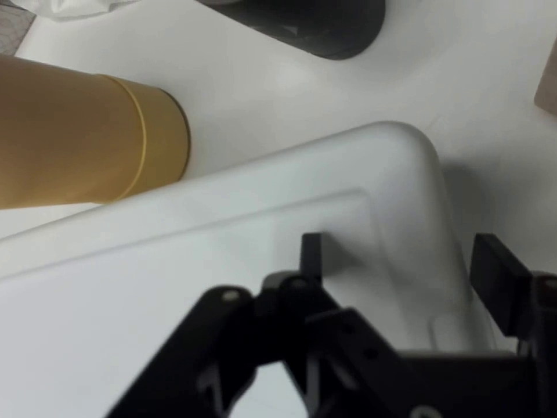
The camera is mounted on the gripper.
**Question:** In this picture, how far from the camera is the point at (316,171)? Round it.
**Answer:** approximately 16 cm

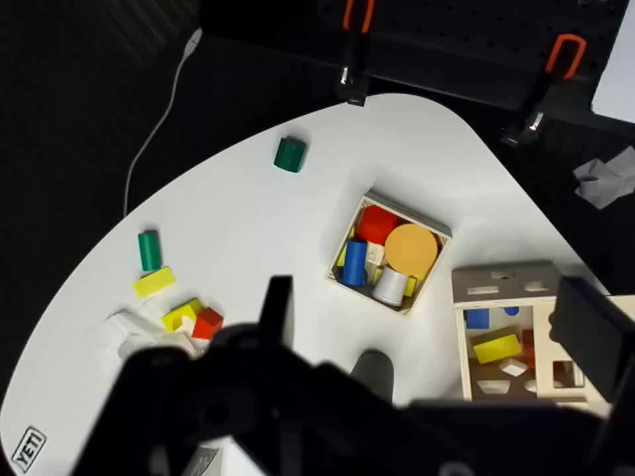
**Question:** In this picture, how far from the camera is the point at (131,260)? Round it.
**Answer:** approximately 82 cm

